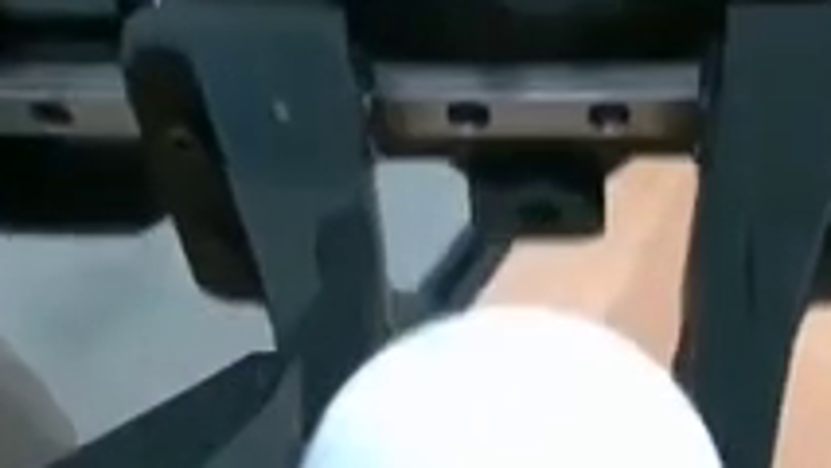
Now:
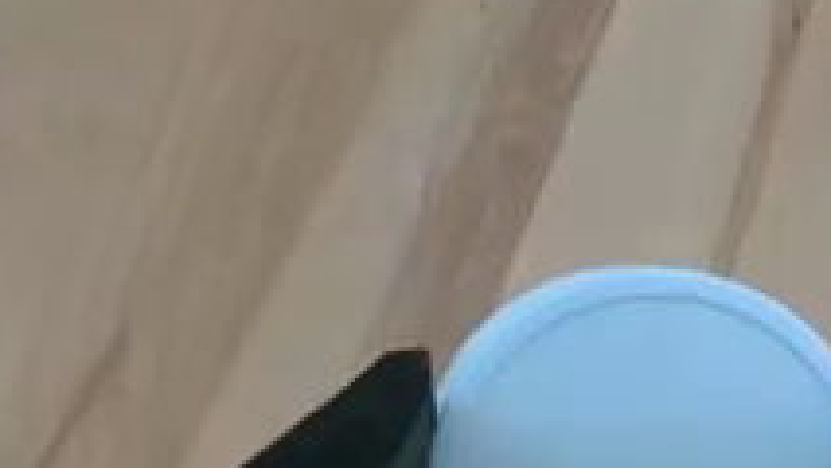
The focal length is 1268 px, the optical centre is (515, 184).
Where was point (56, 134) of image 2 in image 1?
out of view
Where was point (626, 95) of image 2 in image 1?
out of view
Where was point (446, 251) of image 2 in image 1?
out of view
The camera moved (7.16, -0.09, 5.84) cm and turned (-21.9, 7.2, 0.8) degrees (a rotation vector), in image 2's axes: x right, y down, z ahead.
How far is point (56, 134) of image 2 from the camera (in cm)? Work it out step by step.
In image 1: out of view, so can't triangulate
Depth by eye ≈ 29.1 cm
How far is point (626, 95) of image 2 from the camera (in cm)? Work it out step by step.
In image 1: out of view, so can't triangulate
Depth by eye ≈ 30.8 cm
